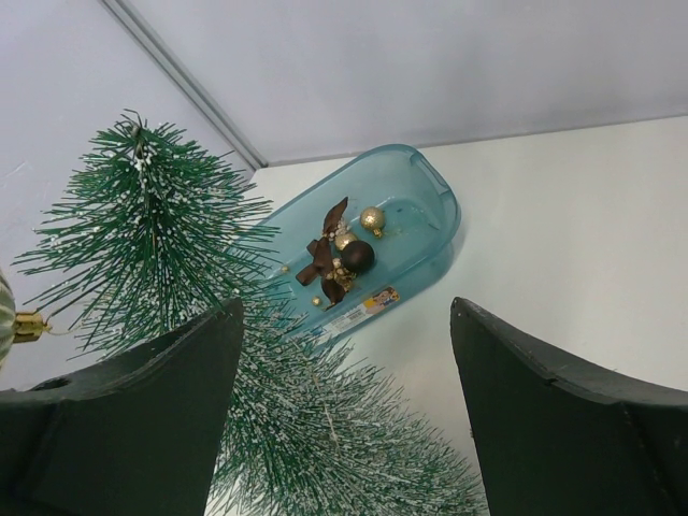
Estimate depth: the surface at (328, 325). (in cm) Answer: The surface at (328, 325) sits about 50.9cm away.
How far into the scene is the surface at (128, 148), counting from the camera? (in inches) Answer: 4.5in.
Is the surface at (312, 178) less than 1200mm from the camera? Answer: yes
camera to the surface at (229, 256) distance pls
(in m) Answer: 0.135m, roughly.
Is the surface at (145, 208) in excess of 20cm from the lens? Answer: no
